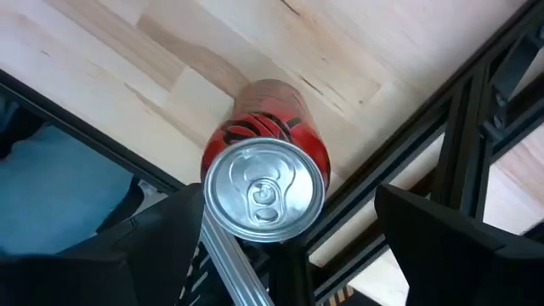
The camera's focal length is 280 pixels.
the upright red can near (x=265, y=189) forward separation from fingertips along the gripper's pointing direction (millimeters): 14
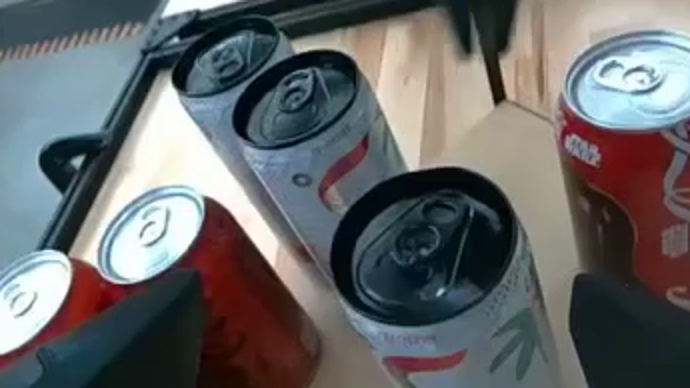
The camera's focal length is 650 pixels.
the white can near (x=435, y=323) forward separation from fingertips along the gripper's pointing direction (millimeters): 49
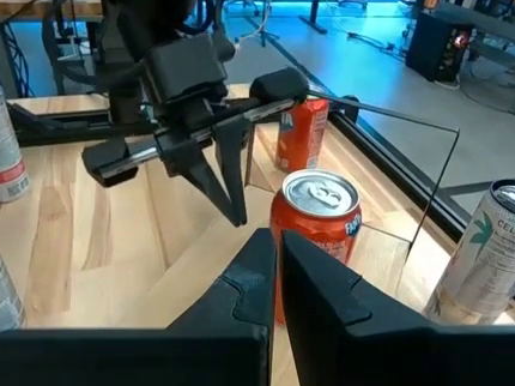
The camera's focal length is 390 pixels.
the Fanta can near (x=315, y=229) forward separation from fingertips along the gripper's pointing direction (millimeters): 123
